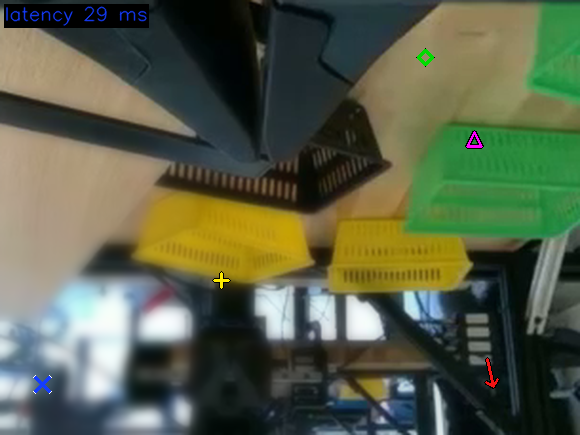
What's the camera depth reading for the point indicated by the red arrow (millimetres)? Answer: About 754 millimetres.
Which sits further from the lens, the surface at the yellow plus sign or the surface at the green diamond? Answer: The surface at the yellow plus sign.
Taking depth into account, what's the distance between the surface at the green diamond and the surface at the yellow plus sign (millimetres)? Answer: About 420 millimetres.
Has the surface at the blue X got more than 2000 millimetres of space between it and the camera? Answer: Yes.
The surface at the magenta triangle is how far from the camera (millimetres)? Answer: About 477 millimetres.
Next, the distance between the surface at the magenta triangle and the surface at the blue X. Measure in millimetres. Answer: About 2434 millimetres.
